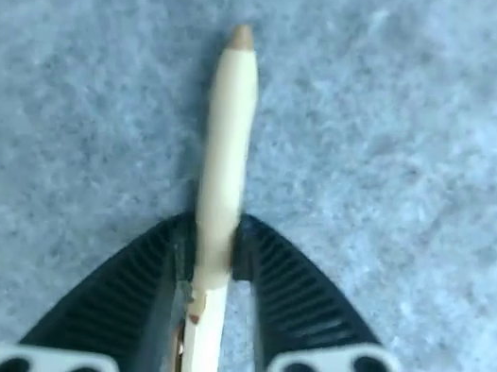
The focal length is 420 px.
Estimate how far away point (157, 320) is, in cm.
9.2
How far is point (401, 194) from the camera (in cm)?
11.4
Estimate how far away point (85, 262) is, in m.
0.12
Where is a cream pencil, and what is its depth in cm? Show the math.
Position in the image: (231, 121)
Edges: (198, 196), (241, 202)
Span in pixels = √((241 − 198)² + (202 − 196)²) = 43 px
Physical span ≈ 1.1 cm
Depth = focal length × physical span / span in pixels = 420 × 1.1 / 43 = 10.7 cm
